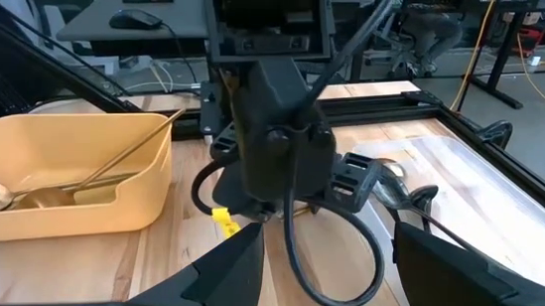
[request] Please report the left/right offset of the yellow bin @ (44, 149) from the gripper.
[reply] My estimate is 33.6cm to the left.
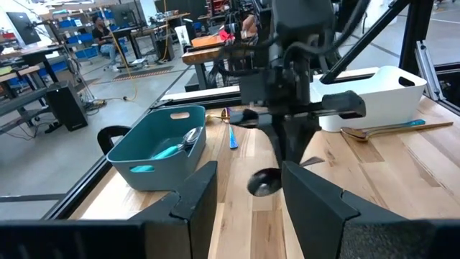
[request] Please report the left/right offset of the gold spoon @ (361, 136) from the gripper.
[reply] My estimate is 23.8cm to the right.
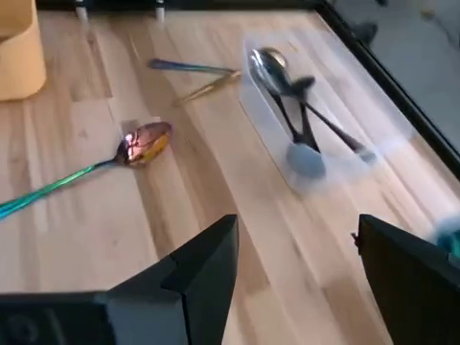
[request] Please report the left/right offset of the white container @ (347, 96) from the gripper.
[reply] My estimate is 10.4cm to the right.
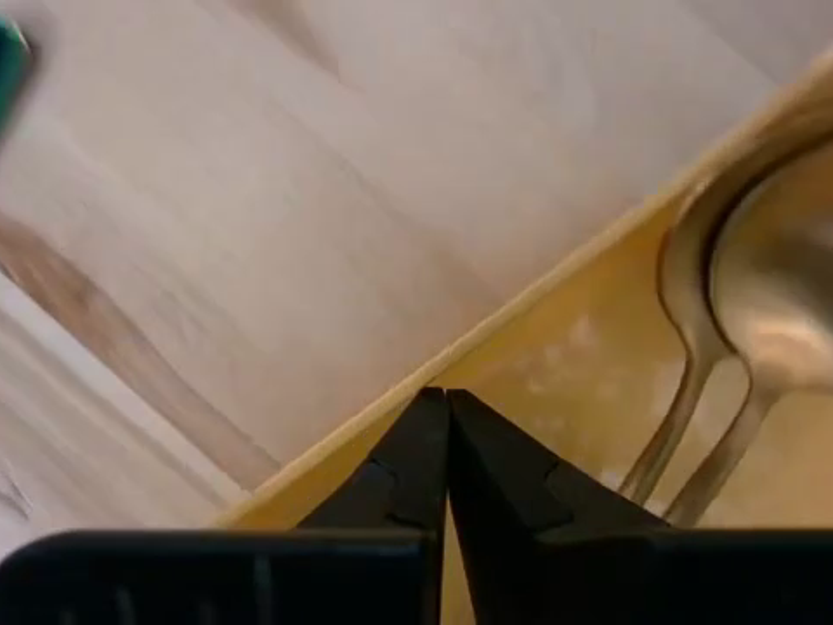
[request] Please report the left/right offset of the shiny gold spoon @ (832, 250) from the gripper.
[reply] My estimate is 9.1cm to the right.
